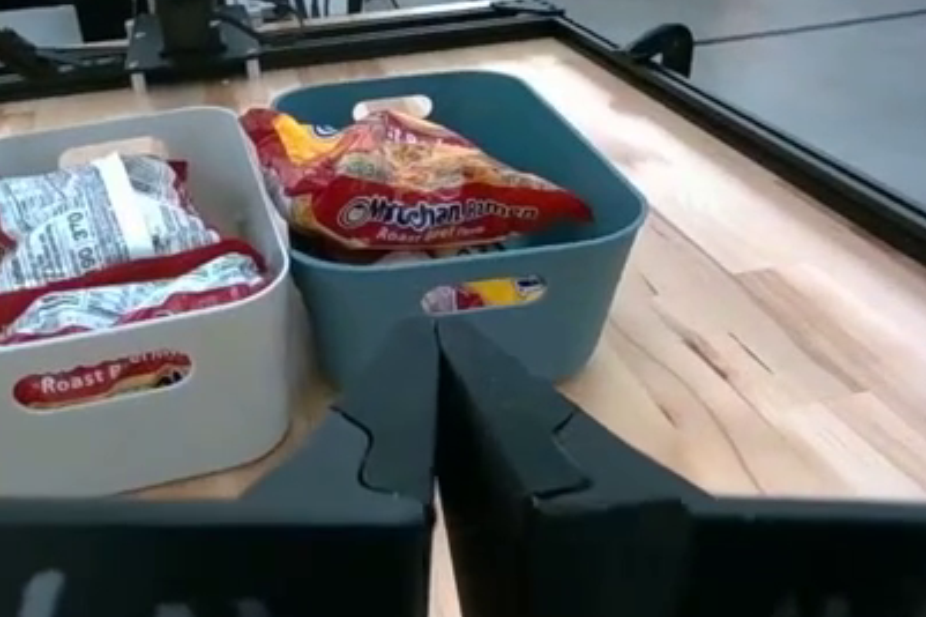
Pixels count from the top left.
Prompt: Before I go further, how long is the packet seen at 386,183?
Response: The estimated length of the packet seen at 386,183 is 12.5 centimeters.

